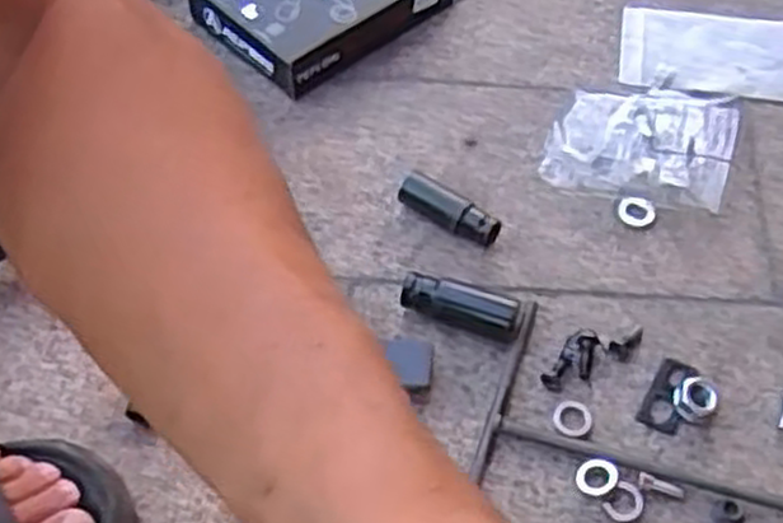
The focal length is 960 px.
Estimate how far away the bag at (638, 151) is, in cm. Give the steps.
Opposite edges: (550, 129), (732, 159)
Actual size ~ 14.1 cm
Size in pixels = sqrt((732 - 550)**2 + (159 - 129)**2) = 184 px
Depth = focal length * actual size / size in pixels = 960 * 14.1 / 184 = 73.6 cm
